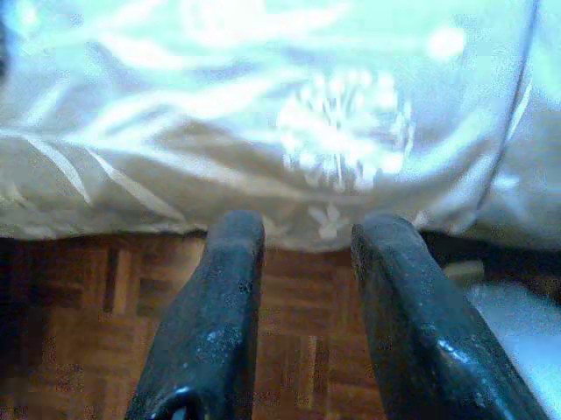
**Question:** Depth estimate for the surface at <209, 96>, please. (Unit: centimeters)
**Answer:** 24 centimeters

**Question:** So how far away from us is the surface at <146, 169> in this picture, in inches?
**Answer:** 10 inches

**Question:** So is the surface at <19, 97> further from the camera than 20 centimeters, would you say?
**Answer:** Yes

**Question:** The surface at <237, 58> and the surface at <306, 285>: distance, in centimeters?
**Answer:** 49 centimeters

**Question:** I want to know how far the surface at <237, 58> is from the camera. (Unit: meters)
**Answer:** 0.24 meters

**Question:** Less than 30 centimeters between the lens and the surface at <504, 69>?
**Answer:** Yes

